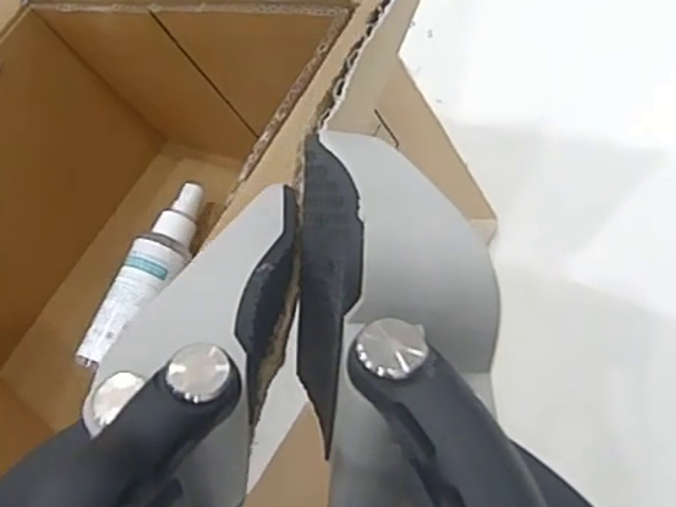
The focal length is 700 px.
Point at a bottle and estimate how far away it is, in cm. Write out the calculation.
Pixel: (153, 262)
Edges: (81, 341), (203, 204)
Size in the image = sqrt((203 - 81)^2 + (341 - 204)^2) = 183 px
Real size ≈ 11.6 cm
Distance = focal length * real size / size in the image = 700 * 11.6 / 183 = 44.4 cm
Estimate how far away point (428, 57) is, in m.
0.465
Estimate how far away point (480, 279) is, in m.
0.098
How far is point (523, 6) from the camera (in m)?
0.442
